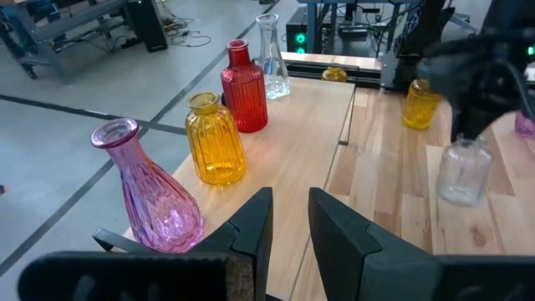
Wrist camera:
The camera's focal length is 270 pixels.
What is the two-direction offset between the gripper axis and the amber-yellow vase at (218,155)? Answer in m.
Move the gripper 0.069 m to the left and 0.053 m down.
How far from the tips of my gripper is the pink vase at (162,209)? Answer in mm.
Around 174 mm, I'd say.
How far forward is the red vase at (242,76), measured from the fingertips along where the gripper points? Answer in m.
That'd be 0.276 m.
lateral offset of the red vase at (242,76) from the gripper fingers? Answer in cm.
Probably 4.6 cm to the left.
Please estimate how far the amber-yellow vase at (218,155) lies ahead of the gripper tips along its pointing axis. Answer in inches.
Around 7.7 in to go.
